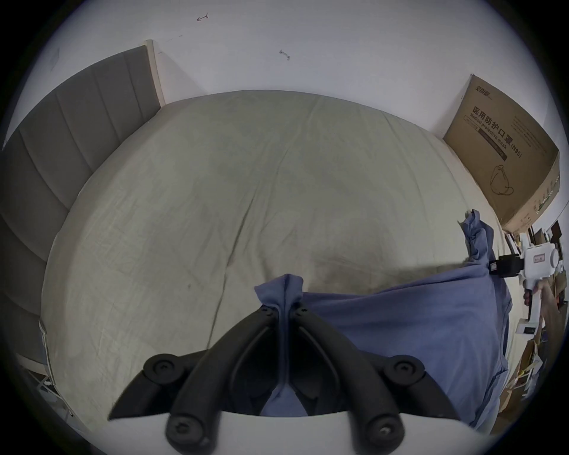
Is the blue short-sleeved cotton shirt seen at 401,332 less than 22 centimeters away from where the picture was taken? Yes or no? Yes
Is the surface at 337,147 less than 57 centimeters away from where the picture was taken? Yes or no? Yes
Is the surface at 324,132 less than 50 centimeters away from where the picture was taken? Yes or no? Yes
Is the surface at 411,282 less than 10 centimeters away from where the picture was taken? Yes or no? No
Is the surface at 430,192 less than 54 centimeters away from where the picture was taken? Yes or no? Yes
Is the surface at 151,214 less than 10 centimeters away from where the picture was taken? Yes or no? No
